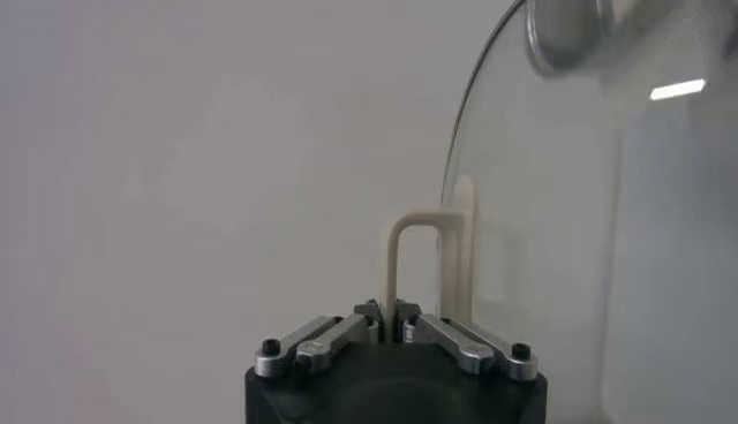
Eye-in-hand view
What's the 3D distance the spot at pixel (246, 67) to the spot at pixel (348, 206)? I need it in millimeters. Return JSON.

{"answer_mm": 277}

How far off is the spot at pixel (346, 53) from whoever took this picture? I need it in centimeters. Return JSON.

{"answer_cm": 59.1}

